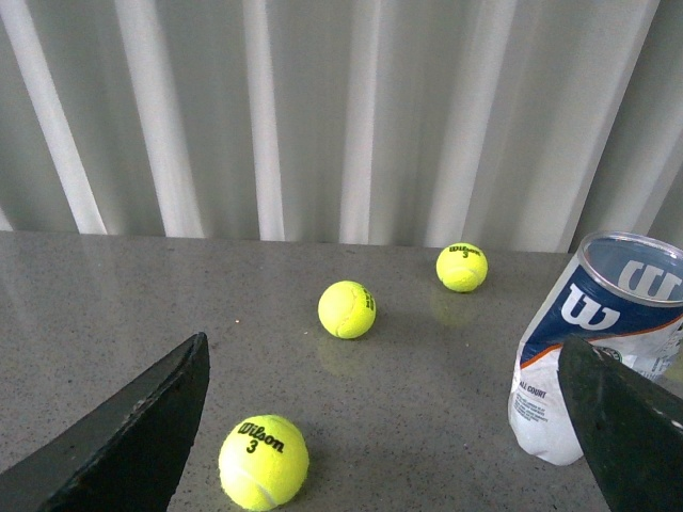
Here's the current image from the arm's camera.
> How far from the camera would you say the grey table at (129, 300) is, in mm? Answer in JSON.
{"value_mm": 550}
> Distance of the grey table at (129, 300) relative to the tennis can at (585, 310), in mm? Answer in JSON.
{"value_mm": 513}
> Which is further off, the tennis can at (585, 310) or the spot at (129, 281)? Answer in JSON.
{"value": "spot at (129, 281)"}
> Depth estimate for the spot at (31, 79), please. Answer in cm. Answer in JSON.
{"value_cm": 55.9}
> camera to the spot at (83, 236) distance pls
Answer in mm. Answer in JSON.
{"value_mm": 690}
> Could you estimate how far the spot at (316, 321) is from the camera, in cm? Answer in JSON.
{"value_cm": 53.4}
